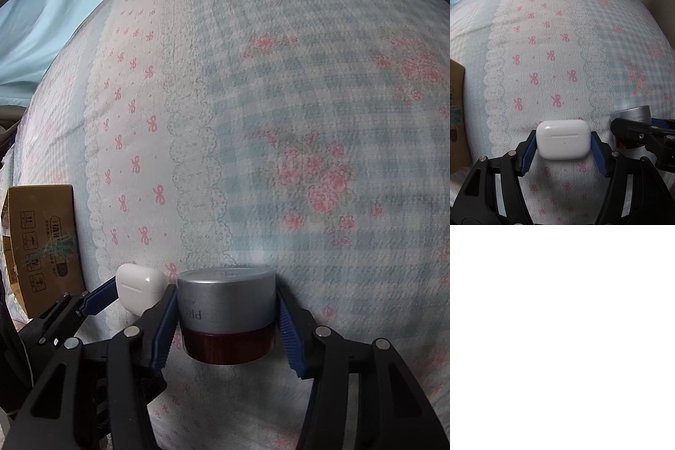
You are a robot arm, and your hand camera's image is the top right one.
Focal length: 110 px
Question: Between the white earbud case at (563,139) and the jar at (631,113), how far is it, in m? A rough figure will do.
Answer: That's roughly 0.07 meters.

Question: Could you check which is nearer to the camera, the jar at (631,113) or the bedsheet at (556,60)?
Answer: Should be the jar.

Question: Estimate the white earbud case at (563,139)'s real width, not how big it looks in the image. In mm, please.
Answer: Maybe 53 millimeters.

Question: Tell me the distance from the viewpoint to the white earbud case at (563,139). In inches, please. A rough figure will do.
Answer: Around 4 inches.

